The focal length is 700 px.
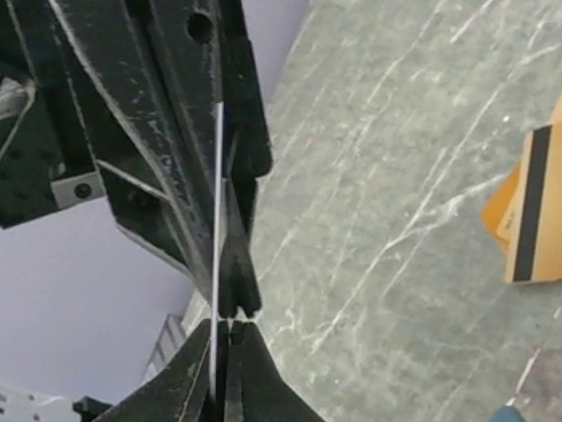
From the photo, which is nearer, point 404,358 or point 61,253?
point 404,358

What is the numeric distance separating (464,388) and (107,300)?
552 mm

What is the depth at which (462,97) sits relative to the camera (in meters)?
0.467

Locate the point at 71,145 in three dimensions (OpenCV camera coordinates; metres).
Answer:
(-0.074, -0.023, 0.244)

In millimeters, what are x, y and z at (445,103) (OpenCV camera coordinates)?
(111, -72, 482)

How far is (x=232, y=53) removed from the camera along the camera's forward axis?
23.4cm

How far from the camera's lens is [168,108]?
194 millimetres

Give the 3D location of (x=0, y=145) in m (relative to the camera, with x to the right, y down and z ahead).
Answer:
(-0.126, -0.029, 0.310)

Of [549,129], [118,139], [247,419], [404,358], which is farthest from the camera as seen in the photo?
[404,358]

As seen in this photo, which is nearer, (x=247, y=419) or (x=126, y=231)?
(x=247, y=419)

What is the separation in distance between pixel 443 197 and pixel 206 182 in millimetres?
291

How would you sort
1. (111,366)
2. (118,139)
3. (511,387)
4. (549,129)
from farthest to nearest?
1. (111,366)
2. (549,129)
3. (511,387)
4. (118,139)

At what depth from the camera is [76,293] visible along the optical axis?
32.20 inches

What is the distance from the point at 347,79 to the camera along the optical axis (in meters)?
0.635

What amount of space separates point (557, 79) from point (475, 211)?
3.36 inches

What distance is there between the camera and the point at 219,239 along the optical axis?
17.7cm

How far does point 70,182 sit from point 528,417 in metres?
0.240

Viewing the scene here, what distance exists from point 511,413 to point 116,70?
0.256 metres

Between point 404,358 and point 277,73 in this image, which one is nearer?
point 404,358

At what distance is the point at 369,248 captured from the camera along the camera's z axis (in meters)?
0.511

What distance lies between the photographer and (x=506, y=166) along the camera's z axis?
40.8 centimetres

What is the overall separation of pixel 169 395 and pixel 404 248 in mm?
386

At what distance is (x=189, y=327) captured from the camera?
0.804 m
